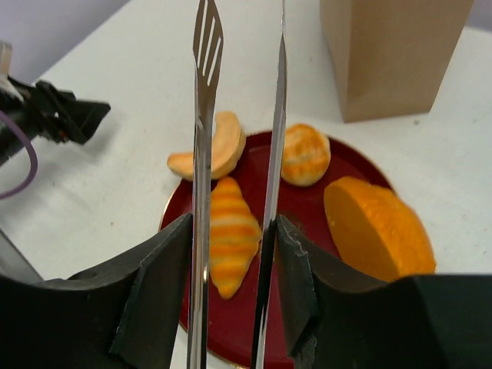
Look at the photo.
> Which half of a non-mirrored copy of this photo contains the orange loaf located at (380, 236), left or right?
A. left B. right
B
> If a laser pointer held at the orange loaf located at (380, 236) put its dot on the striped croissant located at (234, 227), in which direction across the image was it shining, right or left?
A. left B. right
A
